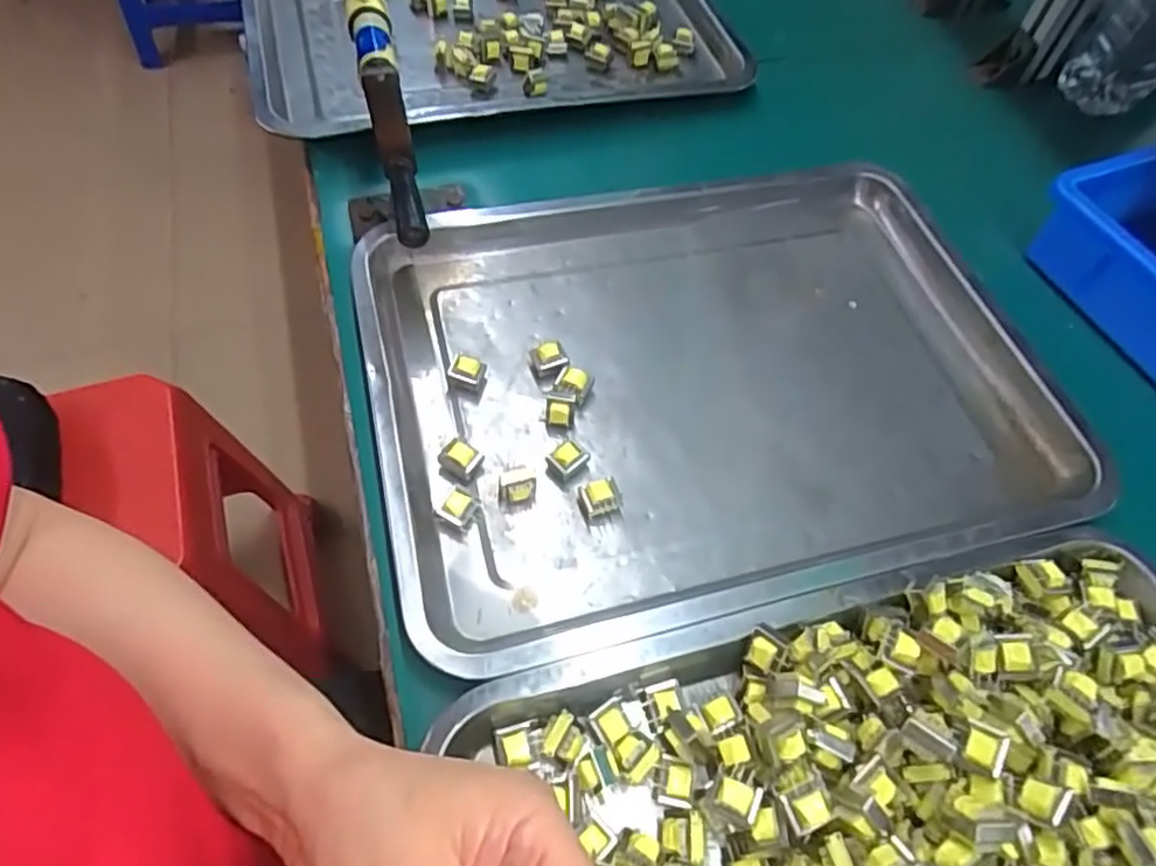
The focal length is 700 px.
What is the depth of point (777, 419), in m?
0.41
